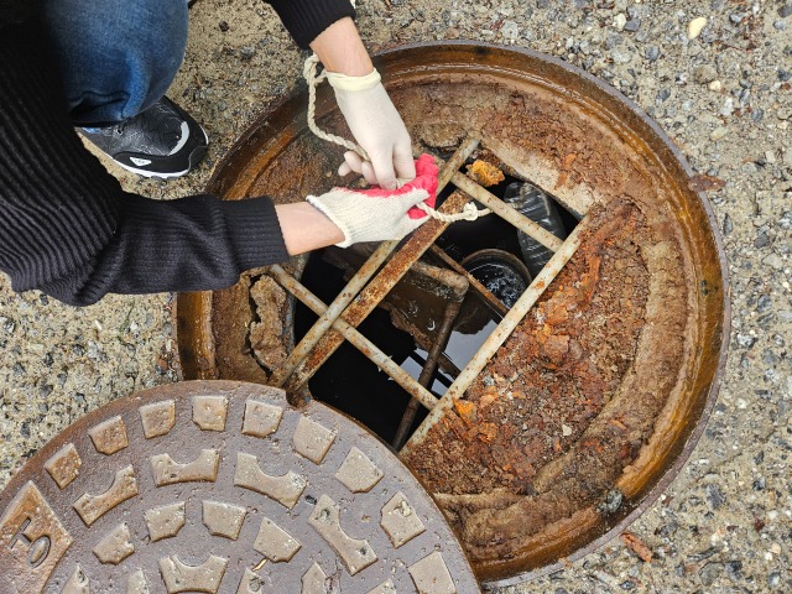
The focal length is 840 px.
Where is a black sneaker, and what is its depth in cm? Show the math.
Position in the image: (154, 141)
Opposite edges: (81, 133), (208, 141)
Span in pixels = √((208 - 81)² + (141 - 133)²) = 127 px
Physical span ≈ 16.6 cm
Distance = focal length · physical span / span in pixels = 840 · 16.6 / 127 = 109.8 cm
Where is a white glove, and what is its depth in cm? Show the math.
Position in the image: (380, 207)
Opposite edges: (332, 220), (436, 191)
Span in pixels = √((436 - 332)² + (220 - 191)²) = 108 px
Physical span ≈ 12.2 cm
Distance = focal length · physical span / span in pixels = 840 · 12.2 / 108 = 94.9 cm
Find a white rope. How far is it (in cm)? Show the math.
Position in the image: (359, 150)
Opposite edges: (302, 73), (473, 219)
Span in pixels = √((473 - 302)² + (219 - 73)²) = 225 px
Physical span ≈ 27.2 cm
Distance = focal length · physical span / span in pixels = 840 · 27.2 / 225 = 101.5 cm
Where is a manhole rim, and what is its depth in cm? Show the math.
Position in the image: (662, 151)
Opposite edges: (443, 43), (688, 456)
Span in pixels = √((688 - 443)² + (456 - 43)²) = 480 px
Physical span ≈ 60.1 cm
Distance = focal length · physical span / span in pixels = 840 · 60.1 / 480 = 105.2 cm
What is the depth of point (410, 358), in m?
1.36
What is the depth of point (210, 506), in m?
0.95
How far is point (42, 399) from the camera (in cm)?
111.9
